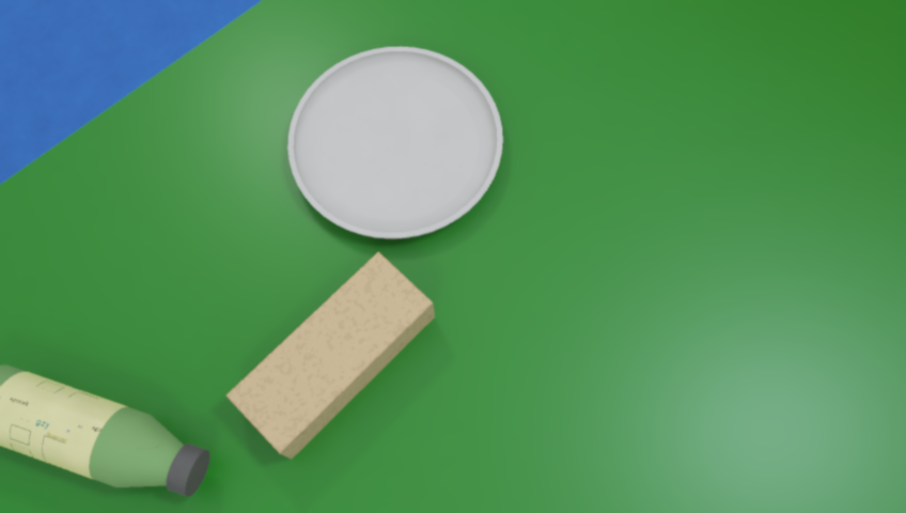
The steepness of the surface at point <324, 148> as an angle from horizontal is 0 degrees.
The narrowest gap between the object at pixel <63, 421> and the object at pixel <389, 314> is 32 mm.
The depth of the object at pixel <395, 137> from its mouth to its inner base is 11 mm.
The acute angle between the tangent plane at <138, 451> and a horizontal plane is 20 degrees.
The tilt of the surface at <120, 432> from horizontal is 20 degrees.
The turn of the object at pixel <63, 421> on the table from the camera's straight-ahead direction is 69 degrees.
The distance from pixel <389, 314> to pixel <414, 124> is 163 mm.
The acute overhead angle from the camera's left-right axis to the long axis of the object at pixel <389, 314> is 46 degrees.
